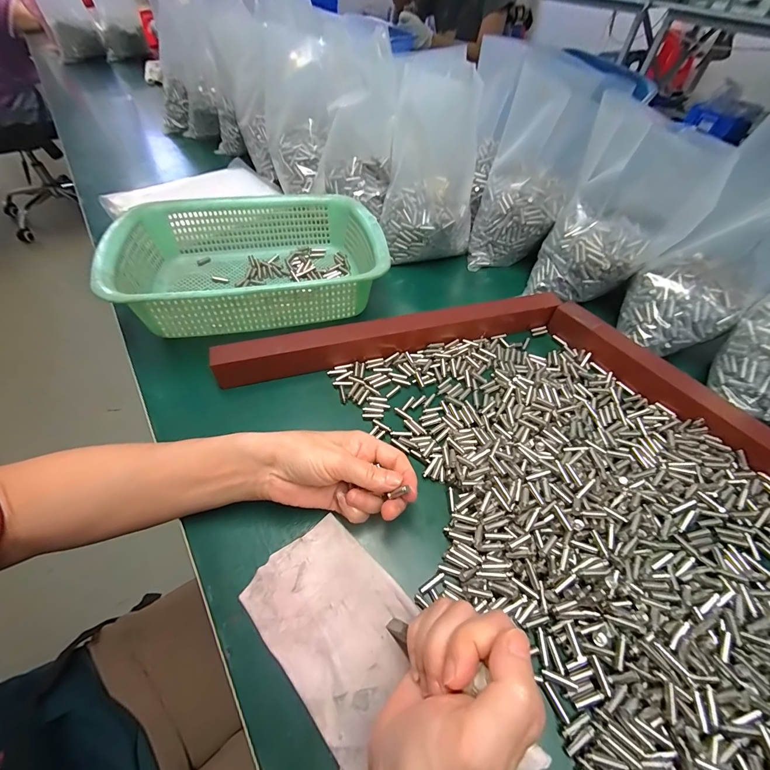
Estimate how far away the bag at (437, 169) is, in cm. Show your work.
Edge pixels: (438, 50), (423, 260)
Real span ≈ 29.3 cm
Span in pixels = √((438 − 423)² + (260 − 50)²) = 211 px
Focal length ≈ 350 px
Depth = focal length × real span / span in pixels = 350 × 29.3 / 211 = 48.6 cm
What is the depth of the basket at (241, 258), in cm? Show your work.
Edge pixels: (90, 273), (390, 258)
Real span ≈ 37.6 cm
Span in pixels = √((390 − 90)² + (273 − 258)²) = 300 px
Depth = focal length × real span / span in pixels = 350 × 37.6 / 300 = 43.9 cm
